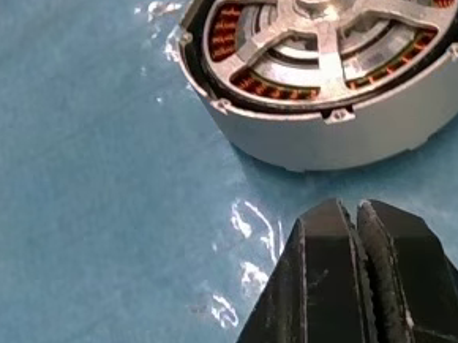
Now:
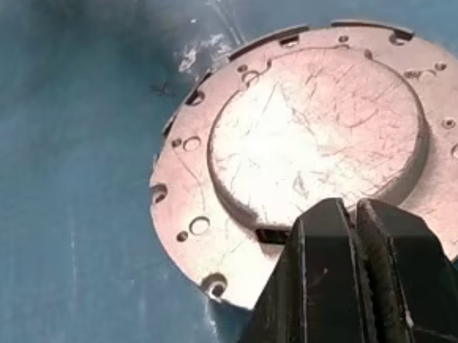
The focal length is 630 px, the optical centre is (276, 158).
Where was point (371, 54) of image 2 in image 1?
moved
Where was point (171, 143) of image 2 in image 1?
moved
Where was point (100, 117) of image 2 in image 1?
[108, 45]
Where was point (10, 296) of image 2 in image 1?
[51, 210]
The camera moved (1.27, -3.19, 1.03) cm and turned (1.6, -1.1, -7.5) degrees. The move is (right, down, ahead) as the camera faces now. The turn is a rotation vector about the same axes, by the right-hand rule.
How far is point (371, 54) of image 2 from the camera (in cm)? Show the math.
Same point in image 1: it moved, so can't triangulate
Depth ~ 18.2 cm
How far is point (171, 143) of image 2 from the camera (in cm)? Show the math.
Same point in image 1: it moved, so can't triangulate
Depth ~ 18.2 cm
